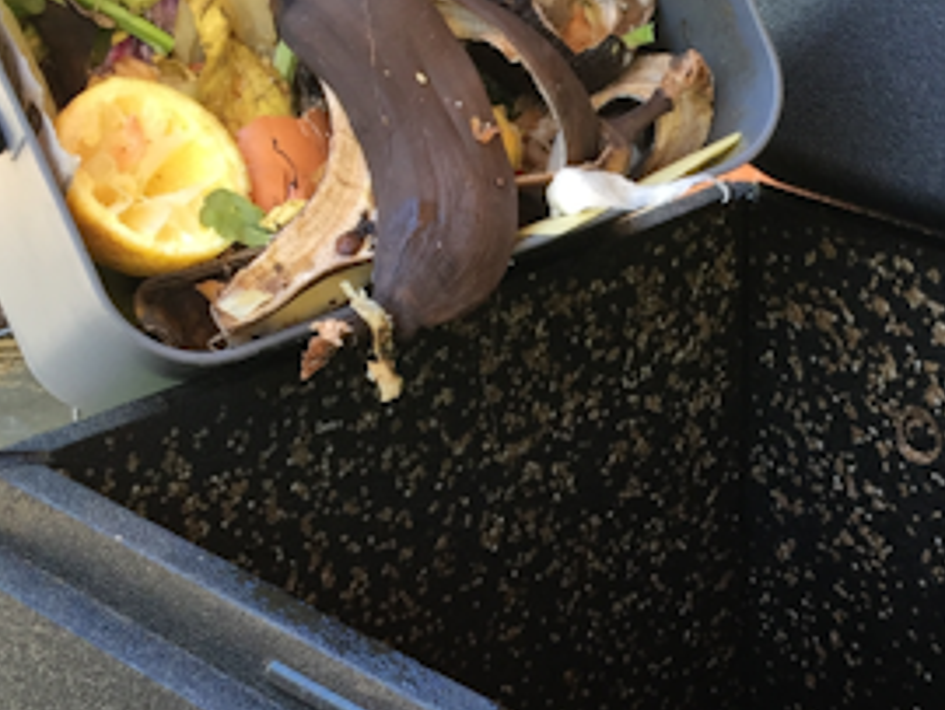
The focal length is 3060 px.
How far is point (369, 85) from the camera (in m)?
0.955
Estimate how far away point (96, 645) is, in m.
0.841
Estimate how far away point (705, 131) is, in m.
1.028
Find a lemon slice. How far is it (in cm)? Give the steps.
Pixel: (145, 173)
Endpoints: (117, 78), (173, 271)
Size in the image = √((173 - 117)² + (271 - 78)²) = 201 px
Real size ≈ 6.2 cm
Distance from the camera = focal length × real size / size in the image = 3060 × 6.2 / 201 = 94.4 cm
